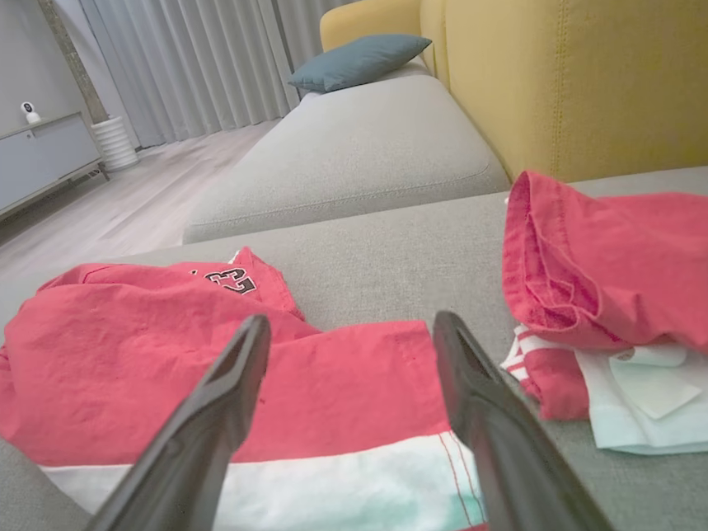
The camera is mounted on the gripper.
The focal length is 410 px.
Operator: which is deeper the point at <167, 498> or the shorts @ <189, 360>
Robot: The shorts @ <189, 360> is the more distant one.
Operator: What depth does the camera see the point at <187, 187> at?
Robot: Depth: 2301 mm.
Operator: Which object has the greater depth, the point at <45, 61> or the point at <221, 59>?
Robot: The point at <221, 59> is deeper.
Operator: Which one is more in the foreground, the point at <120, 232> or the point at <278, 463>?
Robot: The point at <278, 463>, I think.
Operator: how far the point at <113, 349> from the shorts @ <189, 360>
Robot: Roughly 50 mm.
